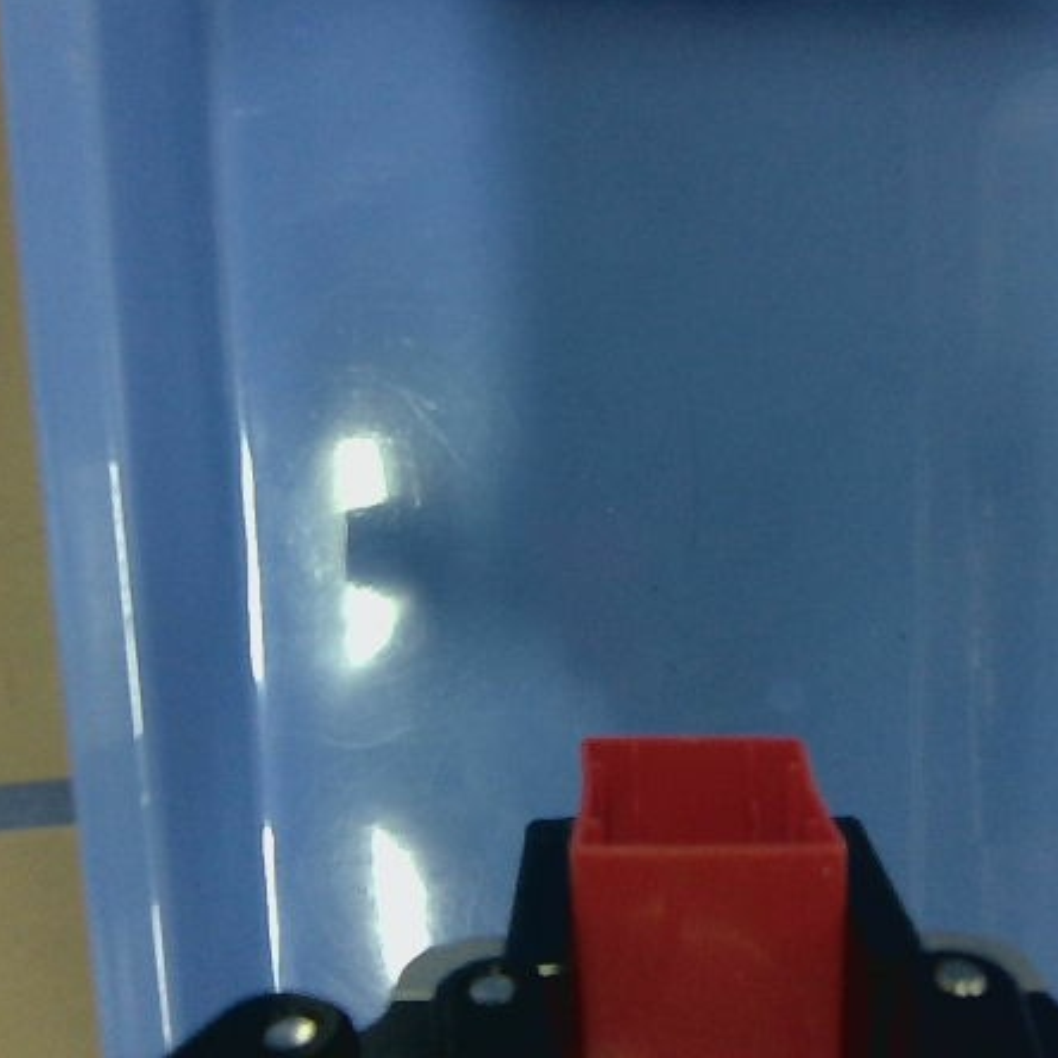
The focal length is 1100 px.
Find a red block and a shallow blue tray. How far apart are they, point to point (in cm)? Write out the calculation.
Red block: at (708, 861), depth ≈ 13.2 cm
Shallow blue tray: at (816, 330), depth ≈ 21.9 cm
Gap in the image plane ≈ 8.2 cm
Depth gap = 21.9 − 13.2 = 8.7 cm
Straight-line distance = √(gap in the image plane² + depth gap²) = √(8.2² + 8.7²) = 12.0 cm
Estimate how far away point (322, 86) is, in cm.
20.0
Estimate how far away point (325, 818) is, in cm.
22.4
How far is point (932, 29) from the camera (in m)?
0.210
